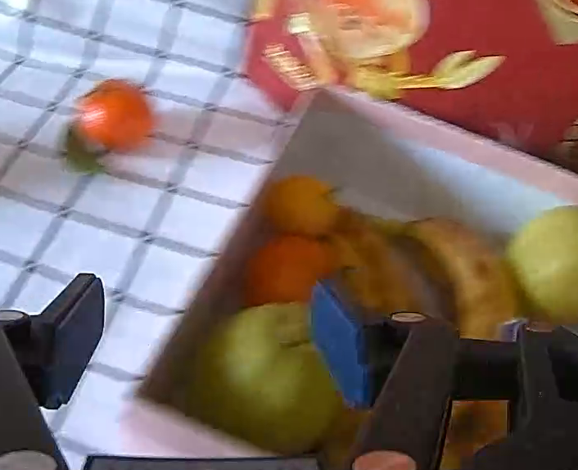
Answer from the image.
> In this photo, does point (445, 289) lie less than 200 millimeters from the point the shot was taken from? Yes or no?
no
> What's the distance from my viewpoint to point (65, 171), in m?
It's 0.329 meters away.
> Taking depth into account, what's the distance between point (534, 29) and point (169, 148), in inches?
About 8.5 inches.
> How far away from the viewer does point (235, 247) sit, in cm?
Its depth is about 24.1 centimeters.
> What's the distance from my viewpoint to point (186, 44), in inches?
I'd estimate 15.6 inches.
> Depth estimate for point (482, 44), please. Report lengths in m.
Maybe 0.290 meters.
